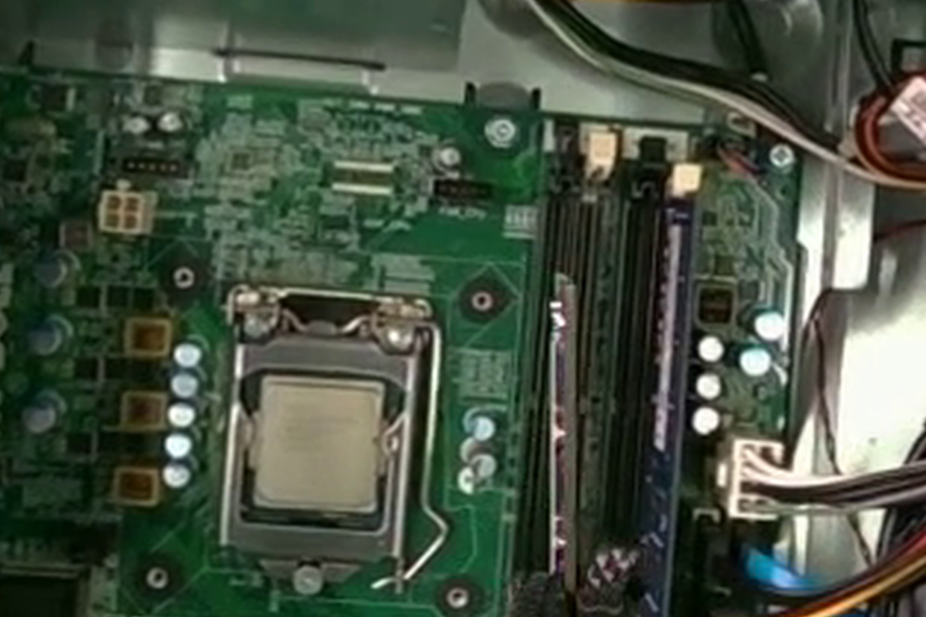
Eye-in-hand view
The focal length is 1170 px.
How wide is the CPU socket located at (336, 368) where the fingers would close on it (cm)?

4.5 cm

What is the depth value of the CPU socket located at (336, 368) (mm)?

289 mm

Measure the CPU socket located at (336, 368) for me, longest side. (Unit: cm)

6.7 cm

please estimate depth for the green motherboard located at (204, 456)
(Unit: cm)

29.0 cm

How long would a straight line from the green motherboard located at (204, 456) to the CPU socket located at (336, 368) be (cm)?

4.0 cm

